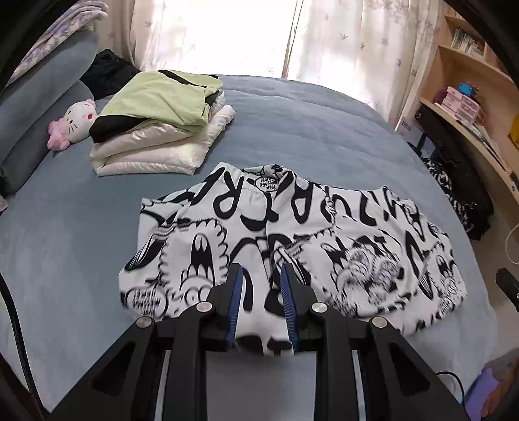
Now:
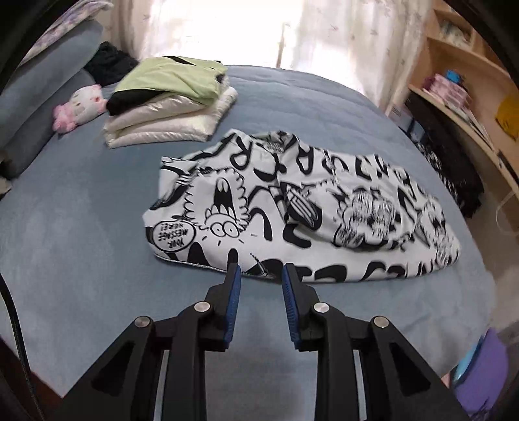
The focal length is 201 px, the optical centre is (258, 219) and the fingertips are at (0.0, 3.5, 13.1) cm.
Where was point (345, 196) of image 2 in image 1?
[343, 251]
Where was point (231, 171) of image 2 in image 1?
[212, 223]
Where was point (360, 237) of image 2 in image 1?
[352, 310]
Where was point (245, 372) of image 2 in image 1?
out of view
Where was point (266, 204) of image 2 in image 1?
[251, 261]
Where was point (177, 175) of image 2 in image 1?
[157, 222]
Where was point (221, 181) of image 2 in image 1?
[199, 237]
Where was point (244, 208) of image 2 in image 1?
[225, 269]
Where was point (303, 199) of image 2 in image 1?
[291, 260]
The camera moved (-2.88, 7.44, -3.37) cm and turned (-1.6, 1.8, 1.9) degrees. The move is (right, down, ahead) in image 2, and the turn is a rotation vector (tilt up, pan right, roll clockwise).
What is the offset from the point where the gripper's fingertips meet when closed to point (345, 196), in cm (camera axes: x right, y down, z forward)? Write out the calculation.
In image 1: (343, 251)
Lens distortion: too large to triangulate
Depth: about 30.4 cm
Right of the camera: about 14.2 cm
Down from the camera: about -3.8 cm
From the fingertips = (right, down, depth) - fingertips = (14.2, -3.8, 30.4) - (0.0, 3.5, 13.1) = (14.2, -7.3, 17.3) cm
Would closing now pinch that exact spot? no
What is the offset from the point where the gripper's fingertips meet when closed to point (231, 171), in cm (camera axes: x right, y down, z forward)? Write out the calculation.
In image 1: (212, 223)
Lens distortion: small
Corrected for the turn = (212, 223) rotated by (1.6, -1.8, -1.9) degrees = (205, 219)
Disparity in y = 219 - 171 = 48 px
Pixels from centre = 219 - 219 = 0 px
Depth = (focal length * move down - pixels from centre * move ahead) / disparity = (201 * 7.44 - 0 * (-3.37)) / 48 = (1495.44 - 0) / 48 = 1495.44 / 48 = 31.2 cm
Right of the camera: about -4.3 cm
Down from the camera: about -7.7 cm
From the fingertips = (right, down, depth) - fingertips = (-4.3, -7.7, 31.2) - (0.0, 3.5, 13.1) = (-4.3, -11.2, 18.1) cm
Would closing now pinch that exact spot? no
